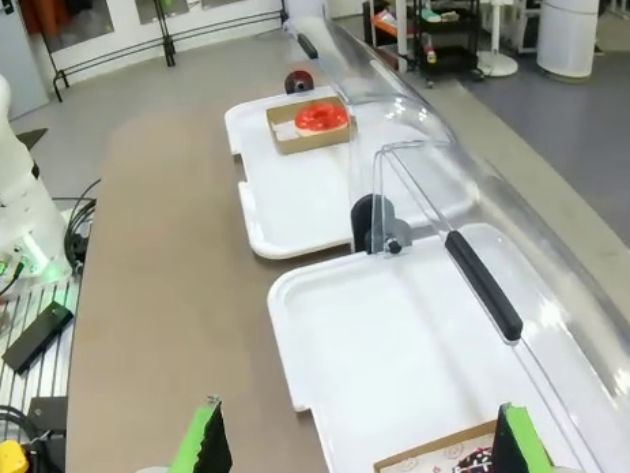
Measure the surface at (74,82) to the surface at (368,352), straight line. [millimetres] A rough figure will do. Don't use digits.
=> Four thousand one hundred seven millimetres
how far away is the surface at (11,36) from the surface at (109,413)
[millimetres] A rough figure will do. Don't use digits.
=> Three thousand eight hundred one millimetres
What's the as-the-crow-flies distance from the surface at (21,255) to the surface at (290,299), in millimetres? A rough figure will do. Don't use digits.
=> Six hundred twenty-two millimetres
